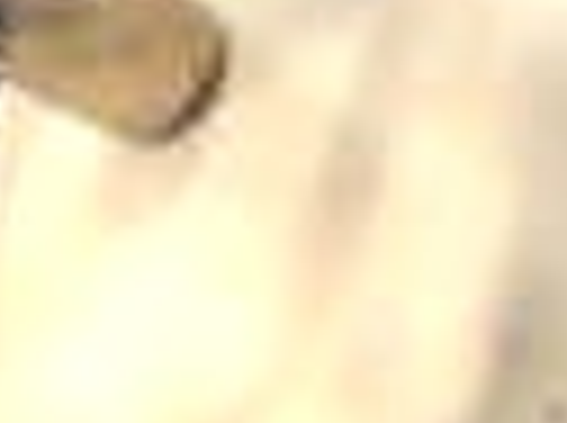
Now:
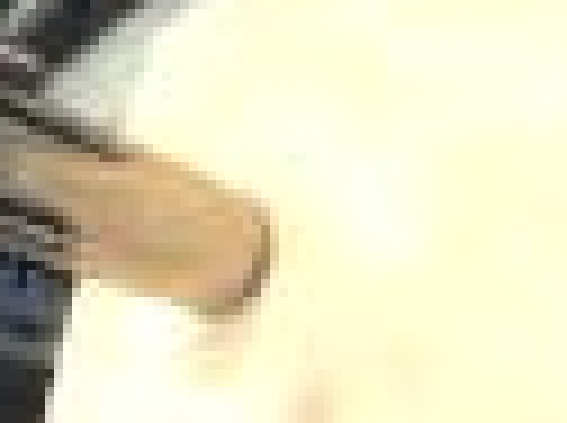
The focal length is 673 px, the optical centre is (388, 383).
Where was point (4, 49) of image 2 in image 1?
out of view
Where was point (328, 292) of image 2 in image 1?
[278, 133]
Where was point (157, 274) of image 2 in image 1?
[88, 86]
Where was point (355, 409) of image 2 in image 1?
[302, 281]
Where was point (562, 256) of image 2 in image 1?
out of view
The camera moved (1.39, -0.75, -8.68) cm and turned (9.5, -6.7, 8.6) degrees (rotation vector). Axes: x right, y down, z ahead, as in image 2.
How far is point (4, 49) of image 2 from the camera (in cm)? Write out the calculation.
Match in image 1: out of view, so can't triangulate
Depth ≈ 303.7 cm
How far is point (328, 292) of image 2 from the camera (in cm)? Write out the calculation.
Match in image 1: (278, 133)
Lens distortion: too large to triangulate
Depth ≈ 45.8 cm
